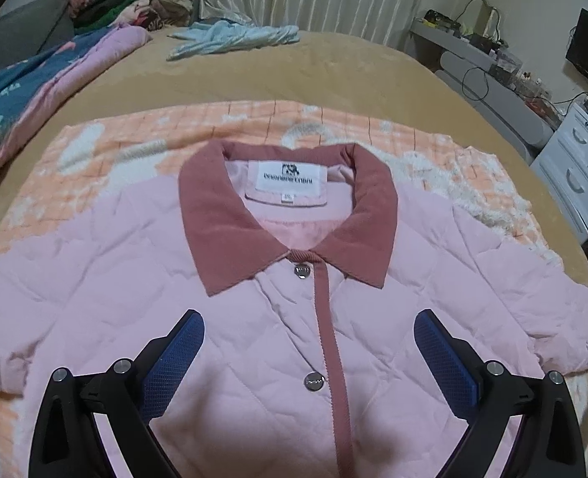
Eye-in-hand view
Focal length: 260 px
Prompt: I'd like the distance from the camera to pixel 166,296. Measure in m.
Response: about 0.187 metres

Prompt: What's the distance to pixel 504,312 from the camera position in m?
Response: about 0.198 metres

Prompt: dist pixel 166,296 to pixel 392,160 in m?
Response: about 0.343 metres

